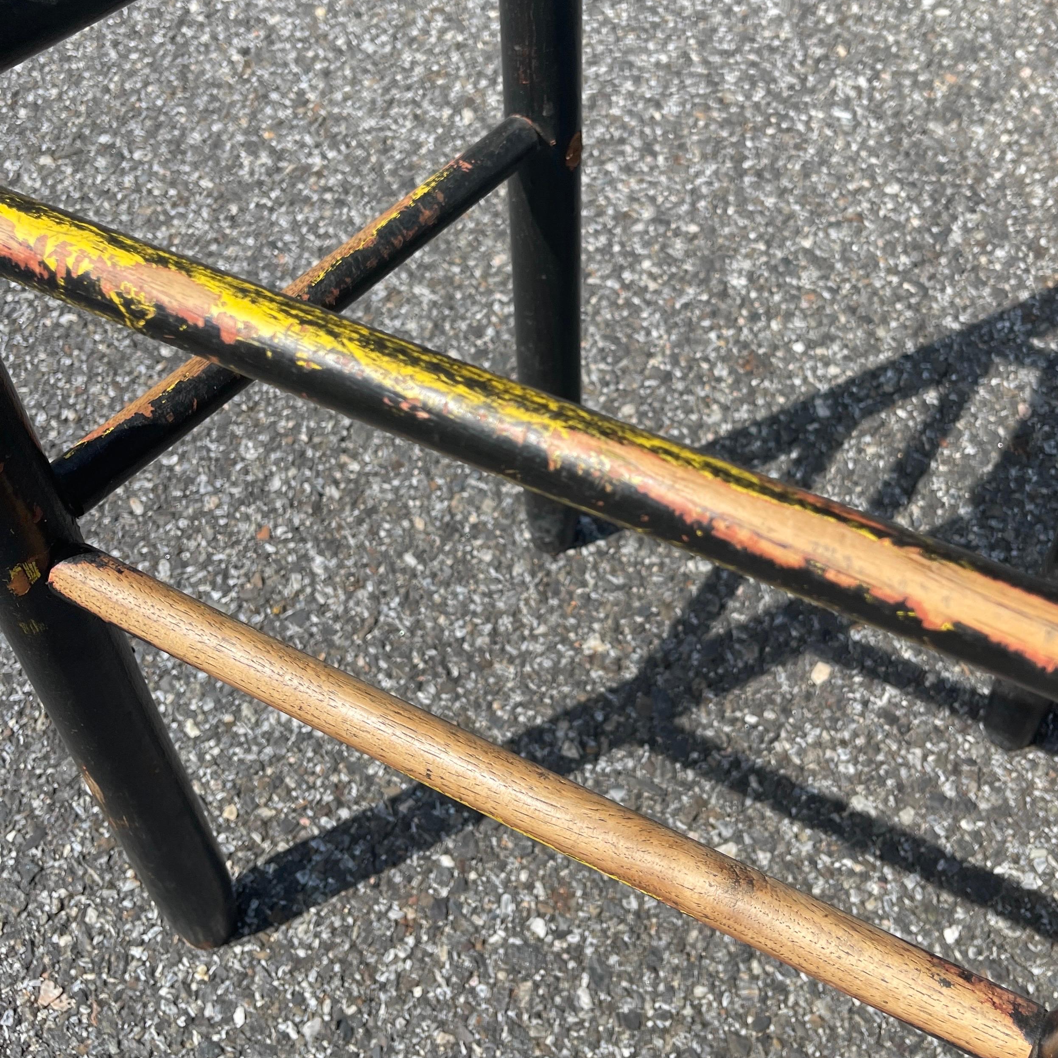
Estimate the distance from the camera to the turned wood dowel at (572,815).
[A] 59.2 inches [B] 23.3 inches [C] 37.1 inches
B

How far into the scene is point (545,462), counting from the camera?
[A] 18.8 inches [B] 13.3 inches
A

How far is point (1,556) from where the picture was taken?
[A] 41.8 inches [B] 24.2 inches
B

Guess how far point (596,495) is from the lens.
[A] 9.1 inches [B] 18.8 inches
B

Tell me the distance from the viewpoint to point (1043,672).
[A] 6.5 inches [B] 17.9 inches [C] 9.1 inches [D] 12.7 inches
B

